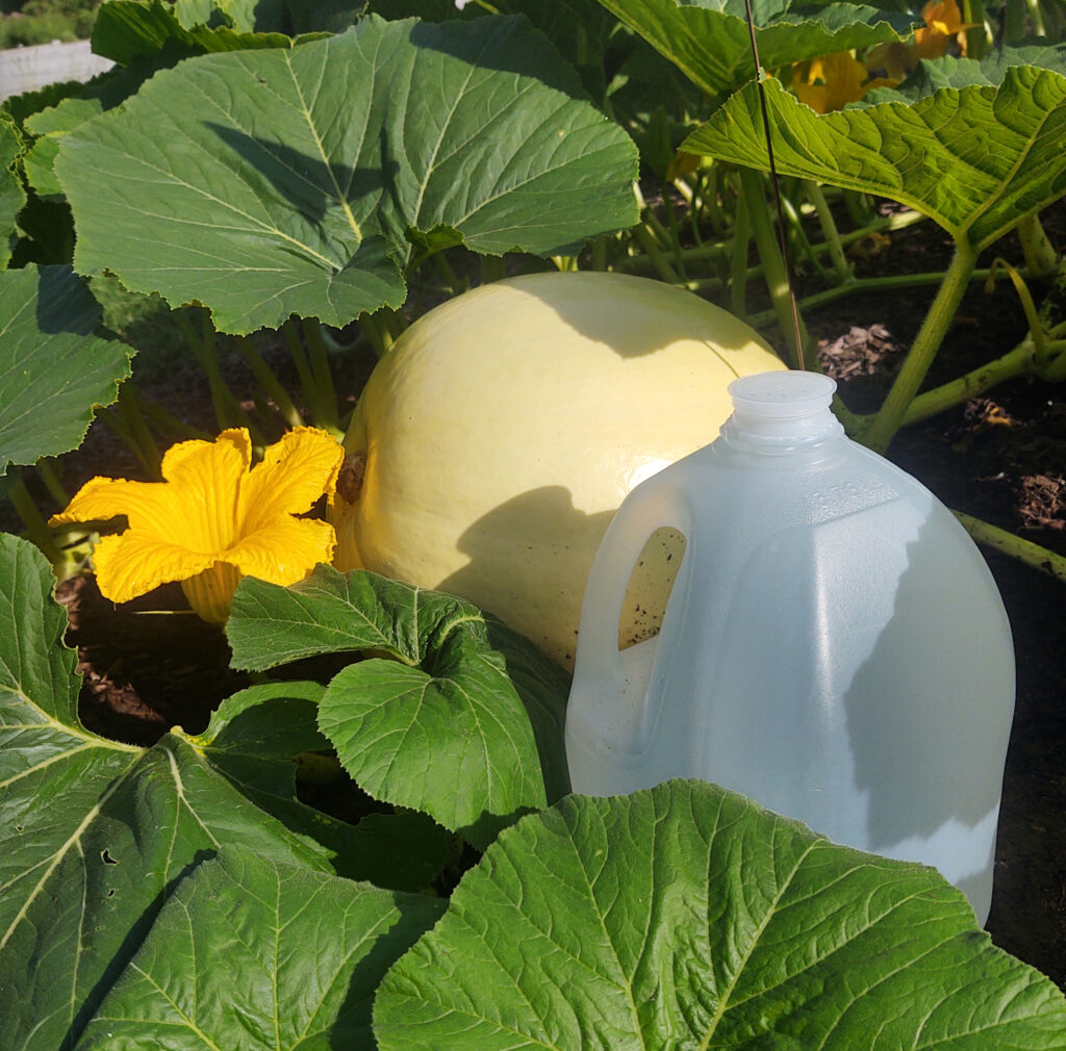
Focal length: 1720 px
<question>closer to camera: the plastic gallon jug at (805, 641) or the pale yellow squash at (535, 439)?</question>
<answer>plastic gallon jug</answer>
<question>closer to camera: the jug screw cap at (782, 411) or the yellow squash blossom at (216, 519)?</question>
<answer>jug screw cap</answer>
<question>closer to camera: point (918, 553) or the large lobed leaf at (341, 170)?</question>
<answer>point (918, 553)</answer>
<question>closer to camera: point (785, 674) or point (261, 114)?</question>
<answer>point (785, 674)</answer>
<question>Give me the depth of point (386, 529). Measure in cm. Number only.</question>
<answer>75.7</answer>
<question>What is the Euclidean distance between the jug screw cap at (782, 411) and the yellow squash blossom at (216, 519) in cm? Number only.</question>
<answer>28.4</answer>
